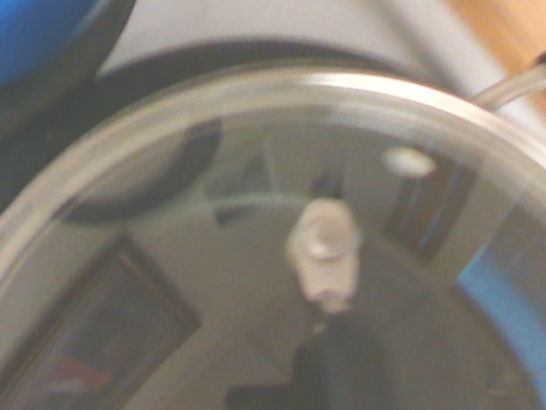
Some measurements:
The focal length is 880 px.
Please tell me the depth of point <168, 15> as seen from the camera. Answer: Approximately 30.9 centimetres
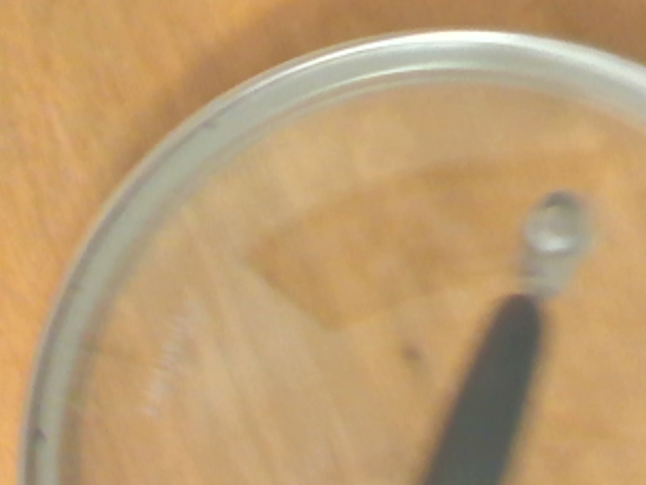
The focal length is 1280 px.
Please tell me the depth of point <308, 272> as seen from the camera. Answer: Approximately 26.0 centimetres
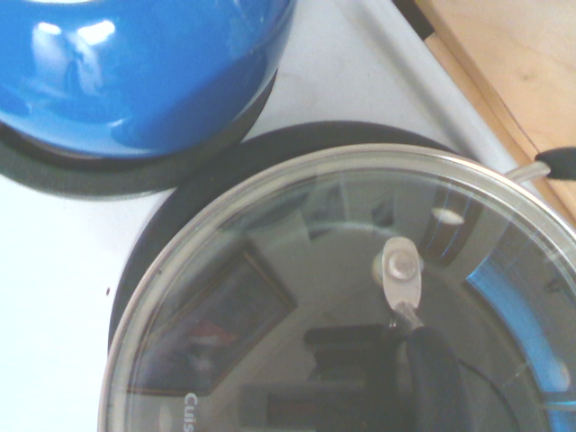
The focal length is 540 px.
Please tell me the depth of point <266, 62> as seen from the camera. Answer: Approximately 22.0 centimetres
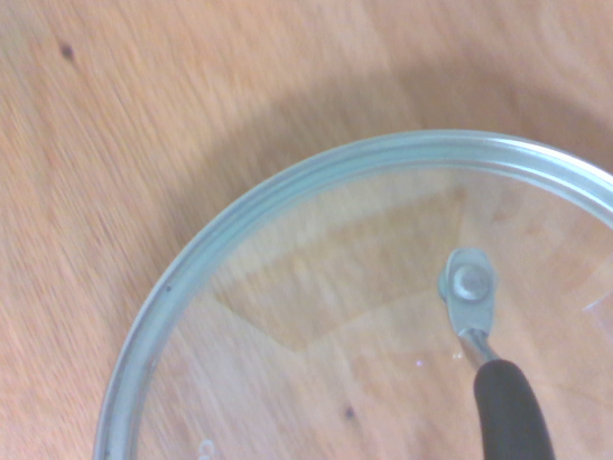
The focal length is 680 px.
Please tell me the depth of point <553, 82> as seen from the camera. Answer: Approximately 18.4 centimetres
